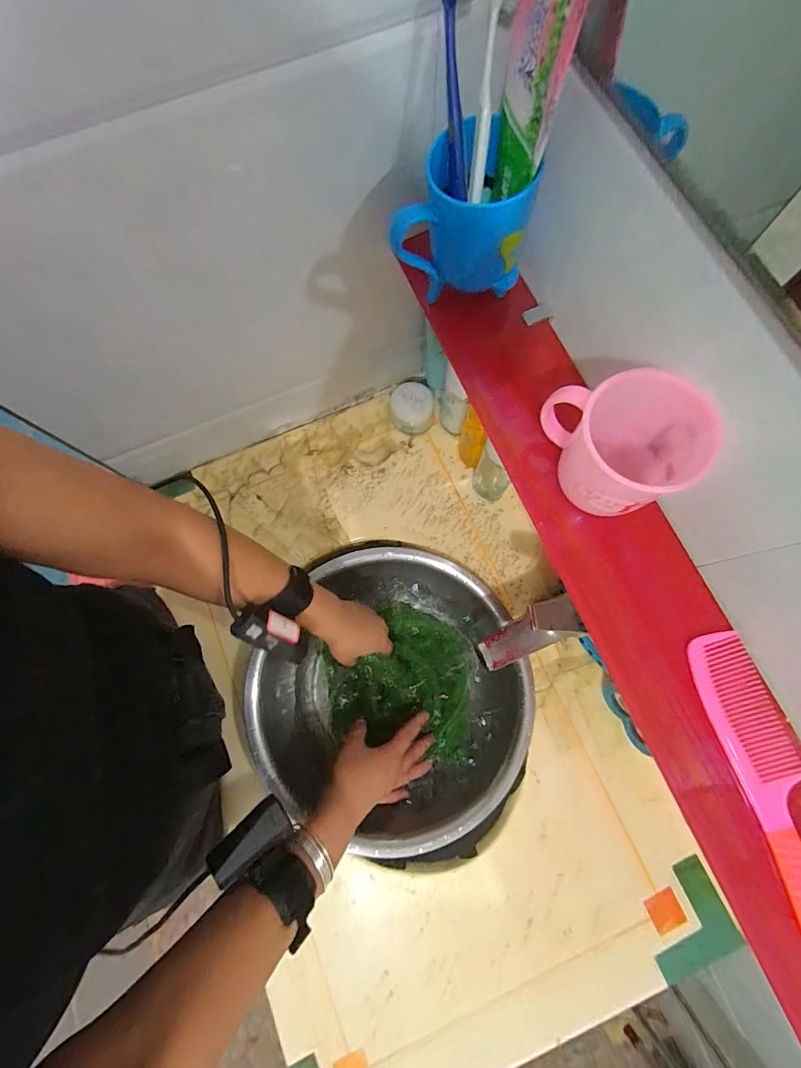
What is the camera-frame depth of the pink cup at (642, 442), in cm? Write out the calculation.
Opposite edges: (557, 469), (721, 418)
Real span parallel to the image plane ≈ 12.4 cm
Apparent span = √((721 − 557)² + (469 − 418)²) = 172 px
Focal length ≈ 420 px
Distance from the camera = focal length × real span ÷ apparent span = 420 × 12.4 ÷ 172 = 30.3 cm
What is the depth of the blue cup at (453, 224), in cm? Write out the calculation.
Opposite edges: (496, 114), (497, 296)
Real span parallel to the image plane ≈ 14.6 cm
Apparent span = √((497 − 496)² + (296 − 114)²) = 182 px
Distance from the camera = focal length × real span ÷ apparent span = 420 × 14.6 ÷ 182 = 33.7 cm
